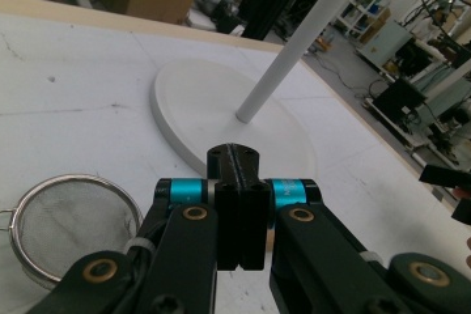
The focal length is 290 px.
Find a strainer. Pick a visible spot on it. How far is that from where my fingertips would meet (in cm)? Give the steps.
Where the fingertips would meet: pixel (227, 175), depth: about 11.4 cm
Strainer: pixel (72, 216), depth: about 17.4 cm
Forward = object depth - fingertip depth = 17.4 - 11.4 = 6.0 cm
Right of the fingertips: about -9.0 cm
Down from the fingertips: about 2.9 cm
Straight-line distance = sqrt(forward^2 + right^2 + down^2) = sqrt(6.0^2 + (-9.0)^2 + 2.9^2) = 11.2 cm
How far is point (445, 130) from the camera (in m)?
3.07
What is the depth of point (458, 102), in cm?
280.1
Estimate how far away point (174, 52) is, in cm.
37.1
